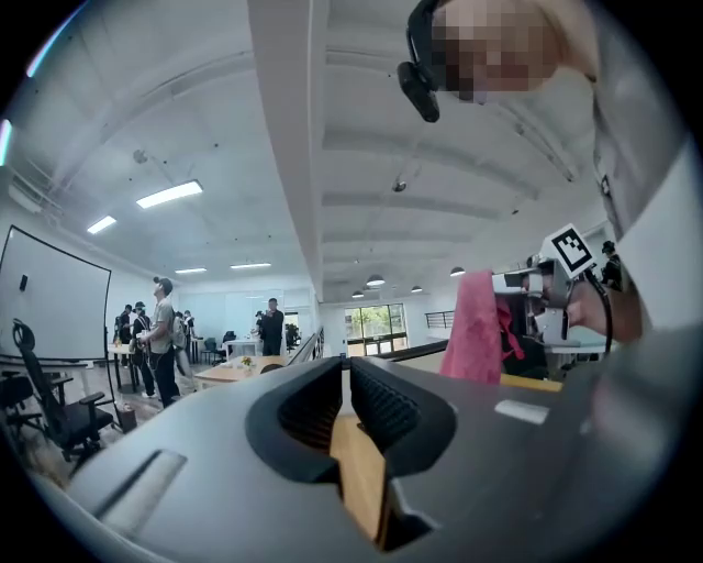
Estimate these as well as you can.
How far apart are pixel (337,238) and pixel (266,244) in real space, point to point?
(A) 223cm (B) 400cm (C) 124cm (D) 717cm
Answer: A
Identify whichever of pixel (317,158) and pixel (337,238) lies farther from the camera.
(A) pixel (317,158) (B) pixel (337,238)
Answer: B
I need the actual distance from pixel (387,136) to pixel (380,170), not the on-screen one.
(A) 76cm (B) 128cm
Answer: A
